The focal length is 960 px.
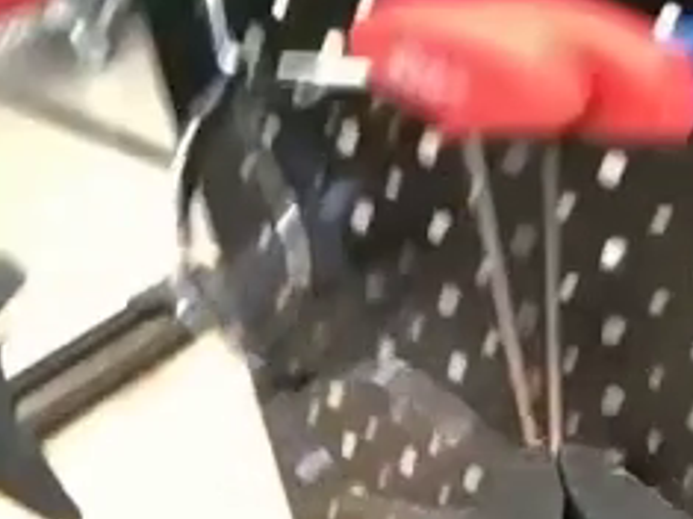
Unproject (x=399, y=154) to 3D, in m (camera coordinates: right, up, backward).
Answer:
(0.015, 0.028, -0.263)

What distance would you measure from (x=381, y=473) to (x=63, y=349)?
498 millimetres

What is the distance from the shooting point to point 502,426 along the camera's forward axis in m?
0.301

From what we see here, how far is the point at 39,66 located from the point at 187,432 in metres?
3.376

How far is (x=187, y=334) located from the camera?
788 millimetres

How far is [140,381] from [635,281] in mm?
571

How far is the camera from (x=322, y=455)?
35.6 cm

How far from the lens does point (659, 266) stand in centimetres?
24.0

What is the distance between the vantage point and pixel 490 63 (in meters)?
0.179

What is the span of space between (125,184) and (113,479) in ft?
7.459

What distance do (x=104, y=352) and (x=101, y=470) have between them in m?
0.119

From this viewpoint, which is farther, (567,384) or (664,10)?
(567,384)

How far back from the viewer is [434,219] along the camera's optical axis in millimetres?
269

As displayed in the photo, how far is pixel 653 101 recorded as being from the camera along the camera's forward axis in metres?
0.167

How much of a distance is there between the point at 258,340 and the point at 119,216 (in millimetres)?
2453

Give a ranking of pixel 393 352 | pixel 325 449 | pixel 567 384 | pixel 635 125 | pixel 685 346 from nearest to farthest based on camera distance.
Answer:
pixel 635 125, pixel 685 346, pixel 567 384, pixel 393 352, pixel 325 449

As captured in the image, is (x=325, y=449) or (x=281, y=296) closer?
(x=281, y=296)

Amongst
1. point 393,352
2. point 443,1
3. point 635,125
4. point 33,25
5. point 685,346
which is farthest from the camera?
point 33,25

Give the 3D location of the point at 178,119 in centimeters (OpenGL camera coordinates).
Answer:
(-4.9, 4.1, -29.6)

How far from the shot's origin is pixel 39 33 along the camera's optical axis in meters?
3.731

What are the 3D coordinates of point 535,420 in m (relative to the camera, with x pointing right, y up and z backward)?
(0.060, -0.051, -0.292)

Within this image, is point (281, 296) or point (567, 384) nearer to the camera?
point (567, 384)

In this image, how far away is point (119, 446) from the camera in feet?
2.296
